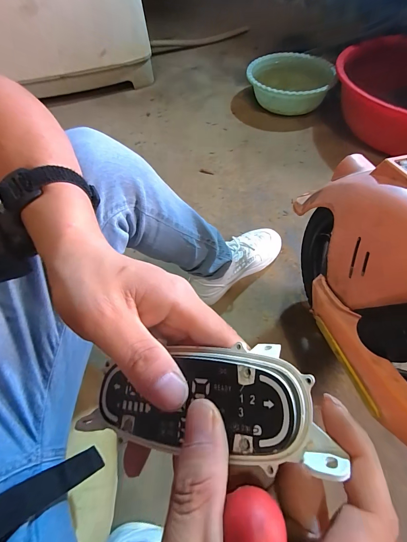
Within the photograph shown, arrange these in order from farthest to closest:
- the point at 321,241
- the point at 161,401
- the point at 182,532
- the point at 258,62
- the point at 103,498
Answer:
the point at 258,62 → the point at 321,241 → the point at 103,498 → the point at 161,401 → the point at 182,532

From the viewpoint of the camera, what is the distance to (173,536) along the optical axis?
0.125 meters

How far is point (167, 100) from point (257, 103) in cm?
46.1

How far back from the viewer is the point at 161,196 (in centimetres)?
41.8

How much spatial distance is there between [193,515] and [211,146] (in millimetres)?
1088

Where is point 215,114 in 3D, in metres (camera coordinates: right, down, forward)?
(0.063, -0.740, 1.184)

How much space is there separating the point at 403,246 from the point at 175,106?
50.49 inches

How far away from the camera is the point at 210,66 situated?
5.082ft

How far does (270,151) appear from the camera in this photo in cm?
101.3

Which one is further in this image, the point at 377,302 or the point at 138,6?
the point at 138,6

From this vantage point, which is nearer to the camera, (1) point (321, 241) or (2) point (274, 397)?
(2) point (274, 397)

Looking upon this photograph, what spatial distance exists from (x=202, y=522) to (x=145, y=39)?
1532 millimetres

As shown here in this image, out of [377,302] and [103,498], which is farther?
[103,498]

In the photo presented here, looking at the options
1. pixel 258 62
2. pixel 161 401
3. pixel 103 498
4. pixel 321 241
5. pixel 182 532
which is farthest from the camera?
pixel 258 62

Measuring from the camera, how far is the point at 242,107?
117.9 centimetres

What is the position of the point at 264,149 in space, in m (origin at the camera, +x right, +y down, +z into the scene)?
(0.250, -0.495, 1.016)

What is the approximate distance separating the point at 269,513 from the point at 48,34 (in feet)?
5.018

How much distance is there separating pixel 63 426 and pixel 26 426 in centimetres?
4.8

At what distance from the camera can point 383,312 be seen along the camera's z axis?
35.6cm

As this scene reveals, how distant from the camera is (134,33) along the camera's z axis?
3.606 feet

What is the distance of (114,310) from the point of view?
0.538 feet

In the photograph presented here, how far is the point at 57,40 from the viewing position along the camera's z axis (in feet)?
3.516

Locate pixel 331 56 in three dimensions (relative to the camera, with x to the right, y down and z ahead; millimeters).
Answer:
(733, -1237, 1328)
